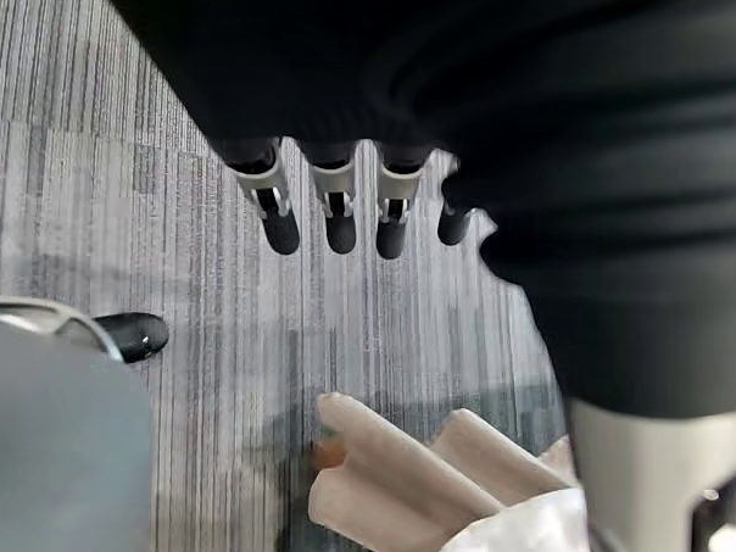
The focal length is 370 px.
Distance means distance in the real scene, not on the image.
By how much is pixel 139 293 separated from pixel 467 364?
62.6 cm

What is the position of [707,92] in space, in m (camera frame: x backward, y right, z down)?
(-0.047, 0.044, -0.024)

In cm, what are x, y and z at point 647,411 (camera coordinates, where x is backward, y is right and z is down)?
(-6.6, 5.1, 2.5)

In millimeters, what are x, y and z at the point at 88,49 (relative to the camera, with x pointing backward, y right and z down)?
(-548, -405, -328)

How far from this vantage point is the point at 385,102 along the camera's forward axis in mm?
72

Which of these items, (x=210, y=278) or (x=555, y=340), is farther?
(x=210, y=278)

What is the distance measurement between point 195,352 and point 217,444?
0.146 m

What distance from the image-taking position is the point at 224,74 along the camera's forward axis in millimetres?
75

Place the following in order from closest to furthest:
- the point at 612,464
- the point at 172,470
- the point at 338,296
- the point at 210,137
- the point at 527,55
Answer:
the point at 527,55 → the point at 612,464 → the point at 210,137 → the point at 172,470 → the point at 338,296

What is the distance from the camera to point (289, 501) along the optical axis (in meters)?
0.598

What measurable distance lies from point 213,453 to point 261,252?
0.323 metres

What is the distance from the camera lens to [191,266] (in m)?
0.576

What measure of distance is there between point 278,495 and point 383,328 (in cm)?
33.2

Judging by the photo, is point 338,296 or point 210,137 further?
point 338,296

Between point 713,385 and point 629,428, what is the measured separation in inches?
0.63

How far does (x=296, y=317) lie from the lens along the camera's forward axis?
0.637 meters

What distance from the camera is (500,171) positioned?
0.206ft

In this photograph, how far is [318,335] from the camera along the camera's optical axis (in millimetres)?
651

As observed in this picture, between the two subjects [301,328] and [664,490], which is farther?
[301,328]

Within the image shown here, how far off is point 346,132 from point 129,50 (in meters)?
0.673

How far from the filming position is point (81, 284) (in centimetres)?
51.9

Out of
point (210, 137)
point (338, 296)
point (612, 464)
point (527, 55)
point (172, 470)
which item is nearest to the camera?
point (527, 55)

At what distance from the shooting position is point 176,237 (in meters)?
0.572
